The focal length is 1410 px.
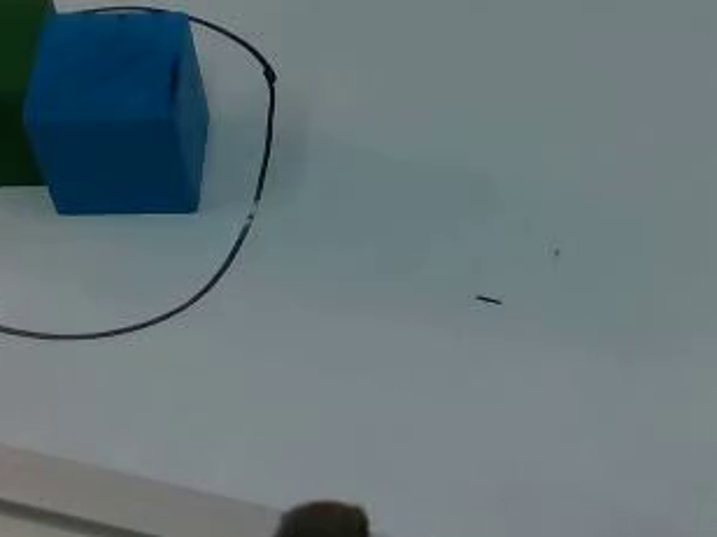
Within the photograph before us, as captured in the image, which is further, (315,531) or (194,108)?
(194,108)

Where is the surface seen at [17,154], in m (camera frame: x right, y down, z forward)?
(-0.113, -0.038, 0.476)

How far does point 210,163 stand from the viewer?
1.641 feet

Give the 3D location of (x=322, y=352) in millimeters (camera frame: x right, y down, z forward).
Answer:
(-11, 26, 448)

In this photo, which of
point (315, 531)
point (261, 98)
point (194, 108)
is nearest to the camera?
point (315, 531)

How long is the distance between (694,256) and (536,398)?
3.07 inches

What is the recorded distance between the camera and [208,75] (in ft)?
1.735

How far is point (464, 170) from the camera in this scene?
1.617 feet

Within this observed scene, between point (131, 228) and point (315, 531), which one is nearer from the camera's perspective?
point (315, 531)

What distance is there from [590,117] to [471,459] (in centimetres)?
14.9

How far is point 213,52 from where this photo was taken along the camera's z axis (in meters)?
0.537

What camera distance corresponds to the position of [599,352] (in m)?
0.442

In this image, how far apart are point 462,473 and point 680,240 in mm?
115

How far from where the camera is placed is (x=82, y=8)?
0.556 meters

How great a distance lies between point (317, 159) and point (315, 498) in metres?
0.135

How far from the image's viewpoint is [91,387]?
445mm

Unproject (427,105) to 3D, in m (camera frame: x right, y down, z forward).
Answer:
(0.025, -0.060, 0.514)

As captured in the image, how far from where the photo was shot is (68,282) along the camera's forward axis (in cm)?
47.1

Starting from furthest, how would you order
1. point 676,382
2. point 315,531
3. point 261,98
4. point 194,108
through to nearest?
1. point 261,98
2. point 194,108
3. point 676,382
4. point 315,531

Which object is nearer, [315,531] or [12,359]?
[315,531]

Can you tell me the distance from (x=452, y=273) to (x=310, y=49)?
0.396ft

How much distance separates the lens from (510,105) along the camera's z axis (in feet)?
1.680

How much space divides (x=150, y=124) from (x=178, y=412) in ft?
0.297
